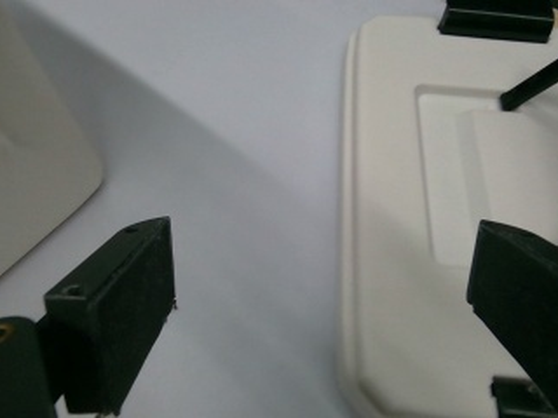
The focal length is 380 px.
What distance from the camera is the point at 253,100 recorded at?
244 mm

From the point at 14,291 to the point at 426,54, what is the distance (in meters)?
0.27

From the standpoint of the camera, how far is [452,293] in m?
0.16

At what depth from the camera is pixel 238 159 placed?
22.6 cm

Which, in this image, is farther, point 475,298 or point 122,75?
point 122,75

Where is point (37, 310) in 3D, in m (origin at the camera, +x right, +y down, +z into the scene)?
(-0.119, 0.050, 0.187)

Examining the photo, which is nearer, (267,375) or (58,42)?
(267,375)

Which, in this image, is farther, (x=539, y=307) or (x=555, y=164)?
(x=555, y=164)

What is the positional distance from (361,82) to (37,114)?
164 millimetres

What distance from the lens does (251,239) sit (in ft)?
0.67

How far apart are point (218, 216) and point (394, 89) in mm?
124

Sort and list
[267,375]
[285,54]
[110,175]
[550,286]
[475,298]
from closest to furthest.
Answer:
[550,286] < [475,298] < [267,375] < [110,175] < [285,54]

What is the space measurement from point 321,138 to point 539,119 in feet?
0.40

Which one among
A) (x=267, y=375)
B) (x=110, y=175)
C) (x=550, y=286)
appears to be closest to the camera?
(x=550, y=286)

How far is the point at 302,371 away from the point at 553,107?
0.20 m

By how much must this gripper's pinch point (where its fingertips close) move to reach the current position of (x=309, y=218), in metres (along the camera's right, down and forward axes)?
(0.007, -0.001, 0.097)

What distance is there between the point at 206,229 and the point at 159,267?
0.12 metres

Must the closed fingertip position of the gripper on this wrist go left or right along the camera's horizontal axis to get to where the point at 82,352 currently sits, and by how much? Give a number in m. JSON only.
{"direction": "left", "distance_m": 0.042}

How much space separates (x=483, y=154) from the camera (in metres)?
0.20

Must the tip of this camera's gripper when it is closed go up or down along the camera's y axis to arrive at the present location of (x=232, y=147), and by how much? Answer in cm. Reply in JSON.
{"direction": "up", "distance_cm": 4.4}

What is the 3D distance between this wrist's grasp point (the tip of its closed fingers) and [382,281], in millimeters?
70

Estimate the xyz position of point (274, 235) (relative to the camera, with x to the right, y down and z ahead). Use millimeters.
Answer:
(-2, 15, 205)

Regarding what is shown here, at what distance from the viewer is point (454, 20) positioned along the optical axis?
235 mm

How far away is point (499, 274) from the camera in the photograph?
0.08m

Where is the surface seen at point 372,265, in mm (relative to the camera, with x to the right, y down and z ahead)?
(42, 25, 170)

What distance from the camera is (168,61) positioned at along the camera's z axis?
258mm

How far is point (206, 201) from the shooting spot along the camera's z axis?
0.700 feet
